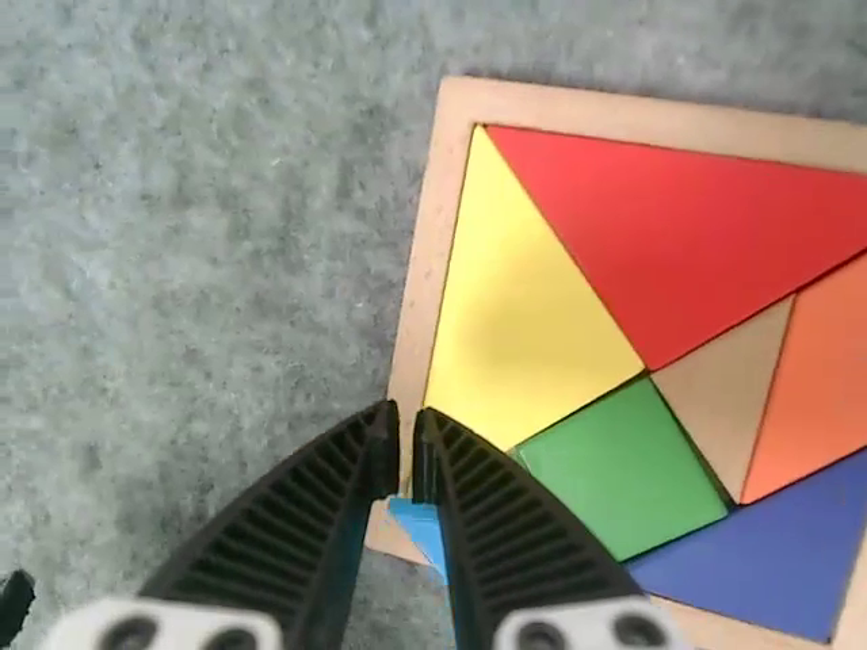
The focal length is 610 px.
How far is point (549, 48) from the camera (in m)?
0.153
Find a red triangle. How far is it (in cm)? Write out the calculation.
Location: (687, 240)
Edges: (653, 369), (682, 150)
Span in pixels = √((682 - 653)² + (369 - 150)²) = 221 px
True span ≈ 5.1 cm
Distance from the camera = focal length × true span / span in pixels = 610 × 5.1 / 221 = 14.1 cm
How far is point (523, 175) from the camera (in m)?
0.152
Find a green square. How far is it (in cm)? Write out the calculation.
Location: (618, 461)
Edges: (582, 409), (657, 545)
Span in pixels = √((657 - 582)² + (545 - 409)²) = 155 px
True span ≈ 3.7 cm
Distance from the camera = focal length × true span / span in pixels = 610 × 3.7 / 155 = 14.6 cm
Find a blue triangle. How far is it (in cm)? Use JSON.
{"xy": [772, 565], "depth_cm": 14.3}
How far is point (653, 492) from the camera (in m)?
0.149
